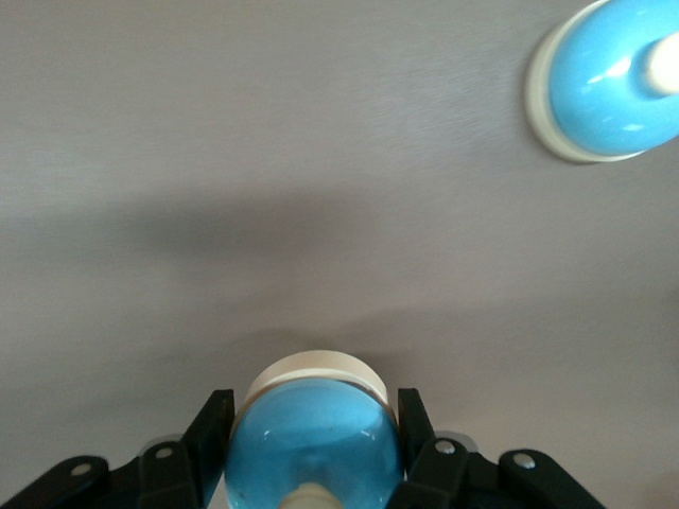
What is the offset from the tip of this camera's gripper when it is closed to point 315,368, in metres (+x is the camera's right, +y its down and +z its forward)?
(0.002, -0.022, -0.026)

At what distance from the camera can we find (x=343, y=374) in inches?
5.37

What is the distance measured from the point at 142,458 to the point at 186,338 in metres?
0.09

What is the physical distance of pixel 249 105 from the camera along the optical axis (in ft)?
0.57

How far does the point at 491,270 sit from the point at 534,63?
91 millimetres

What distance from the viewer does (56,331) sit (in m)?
0.19

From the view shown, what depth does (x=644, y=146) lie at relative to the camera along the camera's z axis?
154 millimetres

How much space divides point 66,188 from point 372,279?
0.14 metres

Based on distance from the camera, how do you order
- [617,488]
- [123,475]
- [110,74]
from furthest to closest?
[617,488], [110,74], [123,475]

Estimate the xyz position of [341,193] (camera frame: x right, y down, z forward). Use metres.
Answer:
(0.000, -0.028, 0.183)

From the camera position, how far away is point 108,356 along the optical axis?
7.74 inches

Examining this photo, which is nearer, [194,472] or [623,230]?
[194,472]

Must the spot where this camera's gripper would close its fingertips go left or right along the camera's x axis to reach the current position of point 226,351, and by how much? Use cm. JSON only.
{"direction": "left", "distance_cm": 4.5}

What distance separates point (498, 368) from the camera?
0.664ft

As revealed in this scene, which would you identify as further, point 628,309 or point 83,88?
point 628,309

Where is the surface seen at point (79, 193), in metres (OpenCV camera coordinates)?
(-0.116, -0.028, 0.180)

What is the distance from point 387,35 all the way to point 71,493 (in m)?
0.18

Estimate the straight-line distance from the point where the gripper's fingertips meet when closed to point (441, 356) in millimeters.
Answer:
71

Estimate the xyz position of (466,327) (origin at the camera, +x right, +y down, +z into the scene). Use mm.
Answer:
(60, 34, 197)

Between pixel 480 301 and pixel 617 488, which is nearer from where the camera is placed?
pixel 480 301

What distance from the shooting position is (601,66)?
14.3 cm

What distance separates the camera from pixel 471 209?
0.608 ft

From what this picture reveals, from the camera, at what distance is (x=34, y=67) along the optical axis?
16.9 cm

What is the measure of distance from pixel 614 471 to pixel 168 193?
0.27m

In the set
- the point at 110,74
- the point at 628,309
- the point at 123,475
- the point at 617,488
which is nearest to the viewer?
the point at 123,475

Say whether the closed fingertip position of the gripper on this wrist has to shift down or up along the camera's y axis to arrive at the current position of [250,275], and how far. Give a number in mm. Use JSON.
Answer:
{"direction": "up", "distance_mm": 51}

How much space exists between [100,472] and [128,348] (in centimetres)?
10.3
